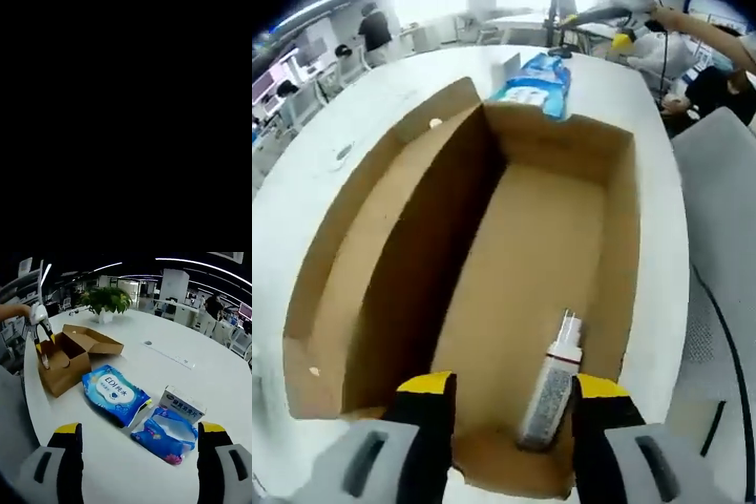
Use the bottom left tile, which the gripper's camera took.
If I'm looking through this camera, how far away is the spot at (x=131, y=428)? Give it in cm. Roughly 24.5 centimetres.
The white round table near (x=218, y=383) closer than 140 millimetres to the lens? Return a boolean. False
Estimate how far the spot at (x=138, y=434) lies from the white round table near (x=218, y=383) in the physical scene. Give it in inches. Somewhere around 15.2 inches.
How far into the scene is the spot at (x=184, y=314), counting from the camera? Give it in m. Looks like 2.299 metres.
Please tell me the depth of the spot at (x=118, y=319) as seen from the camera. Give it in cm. Approximately 81.9 centimetres.
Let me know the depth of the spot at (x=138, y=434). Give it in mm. 205 millimetres from the camera.
